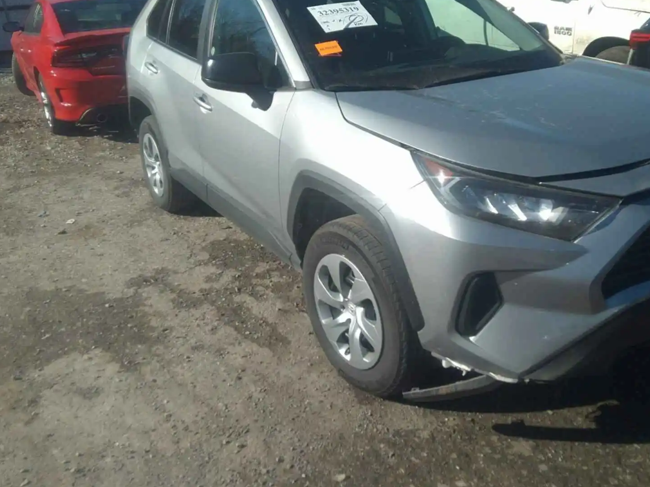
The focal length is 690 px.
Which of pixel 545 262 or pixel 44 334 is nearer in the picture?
pixel 545 262

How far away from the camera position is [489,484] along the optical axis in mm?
2593

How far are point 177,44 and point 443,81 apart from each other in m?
2.12

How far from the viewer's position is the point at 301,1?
3.53 m

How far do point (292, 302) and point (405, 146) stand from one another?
1.70m

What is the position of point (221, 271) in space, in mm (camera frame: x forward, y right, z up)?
(4516, -663, -181)

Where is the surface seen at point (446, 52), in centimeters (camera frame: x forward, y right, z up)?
(354, 63, 99)

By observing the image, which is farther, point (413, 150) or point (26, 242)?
point (26, 242)

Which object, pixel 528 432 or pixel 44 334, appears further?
pixel 44 334

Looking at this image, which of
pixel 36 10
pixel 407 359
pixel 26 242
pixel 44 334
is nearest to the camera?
pixel 407 359

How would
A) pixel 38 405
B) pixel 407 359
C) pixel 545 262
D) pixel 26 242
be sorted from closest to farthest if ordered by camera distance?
pixel 545 262 < pixel 407 359 < pixel 38 405 < pixel 26 242

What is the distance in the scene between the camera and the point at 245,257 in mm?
4680

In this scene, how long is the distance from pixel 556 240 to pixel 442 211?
1.29 ft

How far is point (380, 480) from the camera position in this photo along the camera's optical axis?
266cm

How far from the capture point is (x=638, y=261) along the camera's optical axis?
7.67 ft

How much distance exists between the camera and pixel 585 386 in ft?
10.0

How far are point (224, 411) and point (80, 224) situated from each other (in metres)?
2.95

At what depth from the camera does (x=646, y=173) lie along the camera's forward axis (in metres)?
2.36

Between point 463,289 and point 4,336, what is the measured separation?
9.06 feet

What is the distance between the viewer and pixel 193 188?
455cm

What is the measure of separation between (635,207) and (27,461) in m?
2.56

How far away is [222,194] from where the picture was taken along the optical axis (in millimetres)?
4083

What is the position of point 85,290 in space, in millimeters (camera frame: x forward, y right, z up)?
(4417, -1491, -290)
